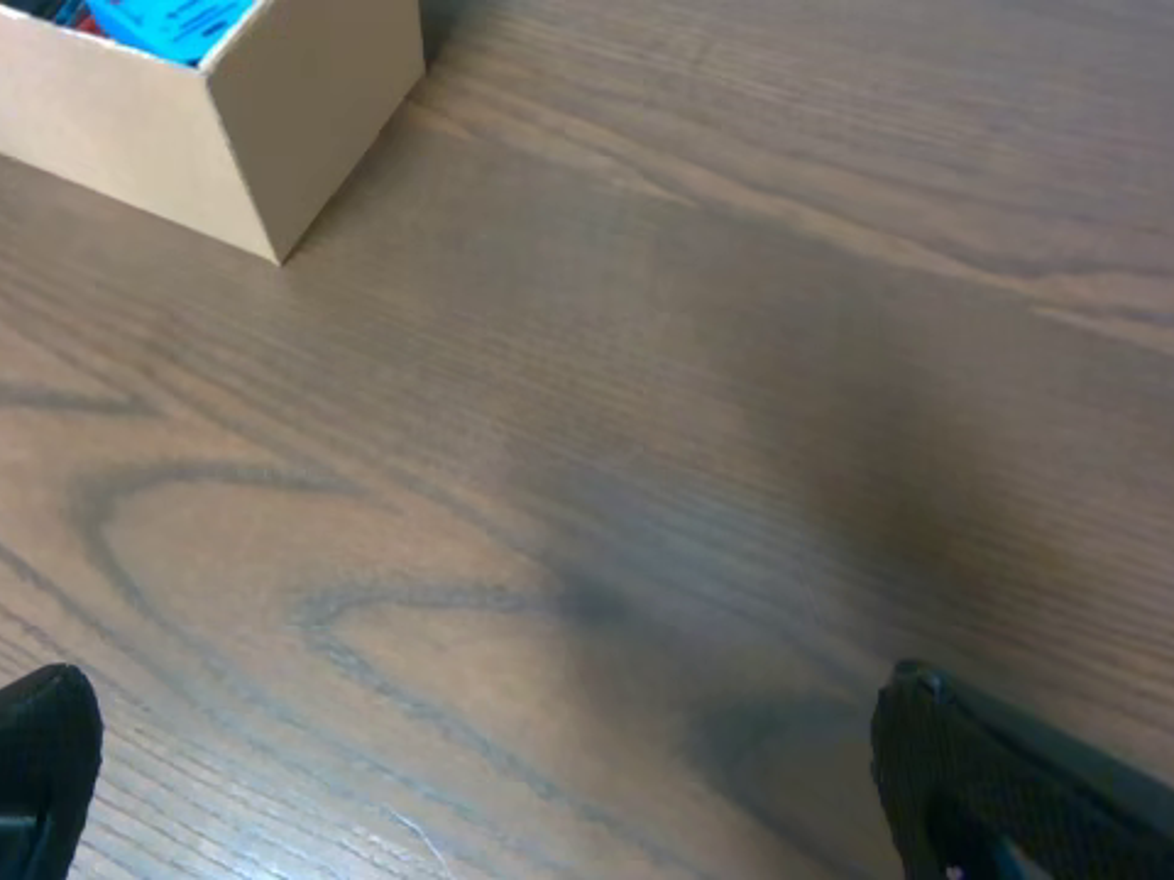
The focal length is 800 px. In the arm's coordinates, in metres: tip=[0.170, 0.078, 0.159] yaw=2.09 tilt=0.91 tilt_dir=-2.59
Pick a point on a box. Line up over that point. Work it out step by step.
Box: at (223, 143)
Where the gripper would land: (503, 803)
Gap right in the image ≈ -0.094 m
Gap up in the image ≈ 0.205 m
Image right, in the arm's axes = (cos(yaw), sin(yaw)) = (cos(2.09), sin(2.09)) = (-0.496, 0.868)
Image up, in the arm's axes = (-sin(yaw), cos(yaw)) = (-0.868, -0.496)
Move = gap right × image right + gap up × image up = -0.094 × (-0.496, 0.868) + 0.205 × (-0.868, -0.496) = (-0.131, -0.183) m
Target = tip + move = (0.170, 0.078) + (-0.131, -0.183) = (0.039, -0.105) m
Length of the move = √((-0.131)² + (-0.183)²) = 0.225 m
Already lined up (within 0.02 m)? 0.225 ≥ 0.02, so no
